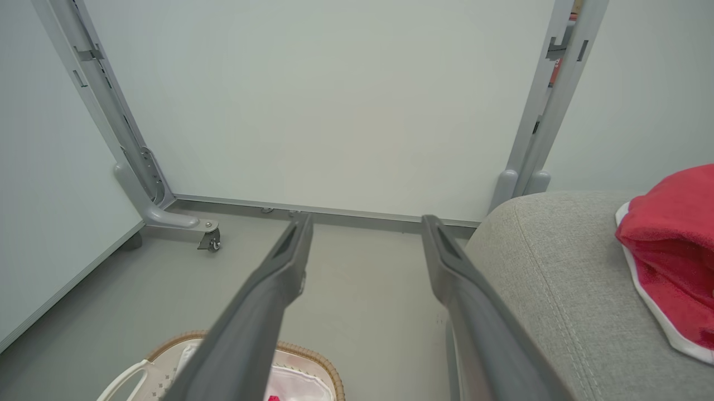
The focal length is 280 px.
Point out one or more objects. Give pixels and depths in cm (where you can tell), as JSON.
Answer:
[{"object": "seat", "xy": [558, 267], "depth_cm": 26.5}, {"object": "red garment", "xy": [675, 254]}]

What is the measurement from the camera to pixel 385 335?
0.55 meters

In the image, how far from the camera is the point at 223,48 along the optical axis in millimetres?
577

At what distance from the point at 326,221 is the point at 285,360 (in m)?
0.48

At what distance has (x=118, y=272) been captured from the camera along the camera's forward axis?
0.71 meters

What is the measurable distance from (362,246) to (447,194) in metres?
0.27

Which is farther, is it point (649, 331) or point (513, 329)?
point (649, 331)

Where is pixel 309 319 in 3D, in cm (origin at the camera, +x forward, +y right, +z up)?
(58.7, -9.8, -25.9)

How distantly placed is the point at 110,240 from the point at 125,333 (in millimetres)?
236

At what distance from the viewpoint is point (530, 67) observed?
1.646ft

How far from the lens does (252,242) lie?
78.4cm

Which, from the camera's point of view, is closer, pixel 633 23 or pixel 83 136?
pixel 633 23

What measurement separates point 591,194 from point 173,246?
0.96m

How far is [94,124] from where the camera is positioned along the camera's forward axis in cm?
59.6

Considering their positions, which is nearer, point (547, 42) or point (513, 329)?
point (513, 329)

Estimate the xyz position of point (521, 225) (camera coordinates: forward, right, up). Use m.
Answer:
(0.333, 0.205, -0.032)

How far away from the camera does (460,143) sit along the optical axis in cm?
60.7

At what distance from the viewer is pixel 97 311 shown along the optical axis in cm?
61.4
